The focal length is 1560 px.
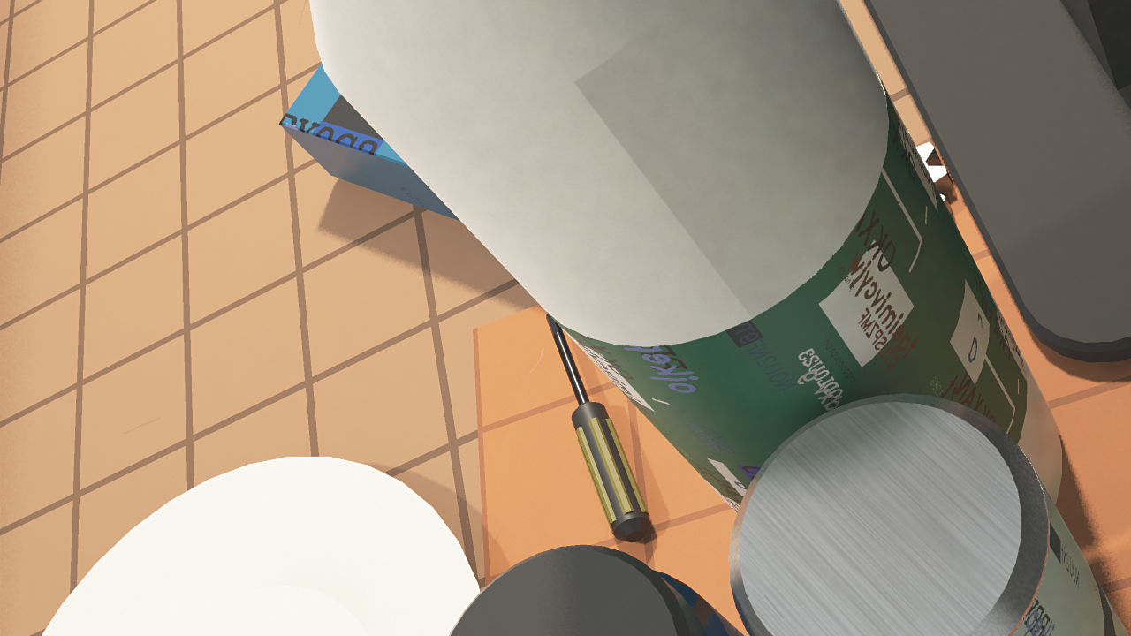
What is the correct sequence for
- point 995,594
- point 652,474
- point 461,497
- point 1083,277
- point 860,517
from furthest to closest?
point 461,497, point 652,474, point 1083,277, point 860,517, point 995,594

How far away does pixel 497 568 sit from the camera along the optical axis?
0.50 meters

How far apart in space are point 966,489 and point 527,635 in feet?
0.31

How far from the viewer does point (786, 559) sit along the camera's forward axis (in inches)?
12.43

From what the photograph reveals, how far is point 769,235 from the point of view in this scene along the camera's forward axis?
294 mm

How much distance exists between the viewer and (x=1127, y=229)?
0.45m

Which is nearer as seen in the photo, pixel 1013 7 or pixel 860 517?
pixel 860 517

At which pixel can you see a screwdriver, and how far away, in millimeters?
(603,455), 489 millimeters

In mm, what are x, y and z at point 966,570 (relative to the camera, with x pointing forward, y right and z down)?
(297, 76, 48)

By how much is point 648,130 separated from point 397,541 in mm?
278

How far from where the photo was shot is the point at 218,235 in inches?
26.15

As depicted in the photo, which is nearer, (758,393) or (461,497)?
(758,393)

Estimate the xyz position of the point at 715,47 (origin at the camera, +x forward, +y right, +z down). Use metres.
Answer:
(0.261, 0.025, -0.045)

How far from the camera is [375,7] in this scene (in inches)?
10.05

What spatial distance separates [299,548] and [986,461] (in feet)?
0.96

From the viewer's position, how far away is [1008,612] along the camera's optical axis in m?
0.29

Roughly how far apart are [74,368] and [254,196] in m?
0.11

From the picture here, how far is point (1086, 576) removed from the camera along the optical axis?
1.069 ft
